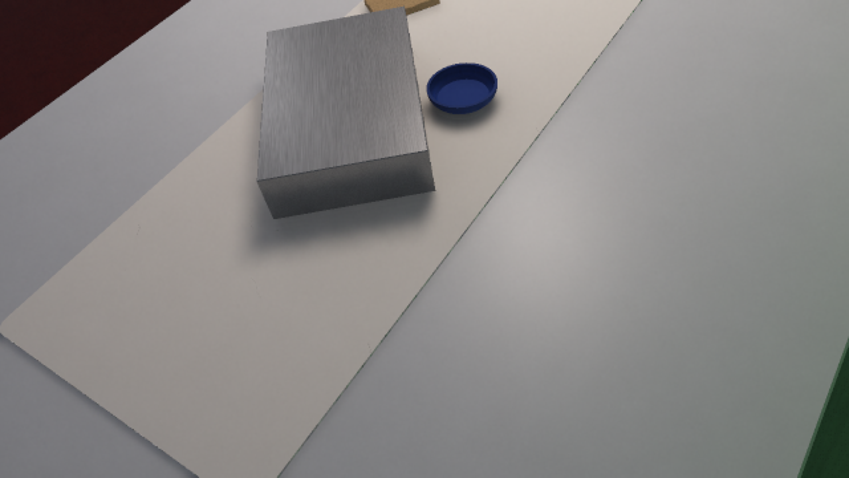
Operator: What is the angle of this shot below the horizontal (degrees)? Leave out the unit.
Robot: 49
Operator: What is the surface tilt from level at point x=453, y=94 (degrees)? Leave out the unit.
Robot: 0
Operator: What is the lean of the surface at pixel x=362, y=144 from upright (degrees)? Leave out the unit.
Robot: 90
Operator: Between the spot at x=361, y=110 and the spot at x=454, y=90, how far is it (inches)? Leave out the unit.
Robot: 4.6
